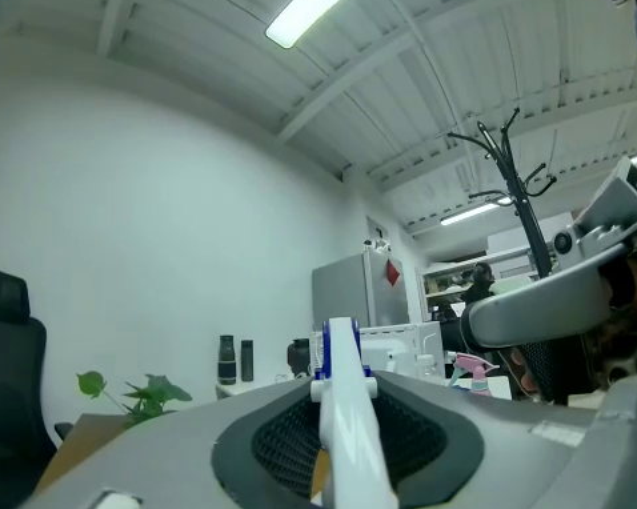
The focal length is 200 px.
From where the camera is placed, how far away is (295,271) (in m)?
1.398

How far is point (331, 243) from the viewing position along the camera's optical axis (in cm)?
176.0

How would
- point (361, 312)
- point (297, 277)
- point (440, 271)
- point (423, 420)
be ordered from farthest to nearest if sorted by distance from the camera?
point (440, 271)
point (297, 277)
point (361, 312)
point (423, 420)

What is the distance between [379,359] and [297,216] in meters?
1.261

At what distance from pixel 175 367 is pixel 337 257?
1411 mm

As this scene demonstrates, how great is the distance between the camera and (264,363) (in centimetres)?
103.9

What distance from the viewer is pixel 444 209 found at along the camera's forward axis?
9.969 feet

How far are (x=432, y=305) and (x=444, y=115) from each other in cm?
274.1

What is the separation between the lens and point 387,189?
7.891 ft

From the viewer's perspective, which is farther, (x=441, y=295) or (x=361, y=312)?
(x=441, y=295)

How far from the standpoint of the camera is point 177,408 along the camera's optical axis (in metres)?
0.667

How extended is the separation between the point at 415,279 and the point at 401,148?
206.9cm

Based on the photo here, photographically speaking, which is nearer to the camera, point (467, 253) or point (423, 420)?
point (423, 420)

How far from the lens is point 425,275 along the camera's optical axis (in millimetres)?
3134

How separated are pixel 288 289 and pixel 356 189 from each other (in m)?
1.292

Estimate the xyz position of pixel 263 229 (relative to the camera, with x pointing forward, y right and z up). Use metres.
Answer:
(1.309, -0.365, 0.165)

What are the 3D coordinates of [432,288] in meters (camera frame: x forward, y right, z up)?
(3.040, 1.909, -0.555)

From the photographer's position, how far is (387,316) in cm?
111.1

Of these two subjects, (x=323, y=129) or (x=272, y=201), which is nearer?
(x=272, y=201)

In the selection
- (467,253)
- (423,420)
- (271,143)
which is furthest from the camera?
(467,253)

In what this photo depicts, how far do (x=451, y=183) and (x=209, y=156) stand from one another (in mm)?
2835

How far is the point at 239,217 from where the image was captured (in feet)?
3.960

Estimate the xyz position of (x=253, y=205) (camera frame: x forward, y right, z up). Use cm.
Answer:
(130.6, -43.1, 32.6)
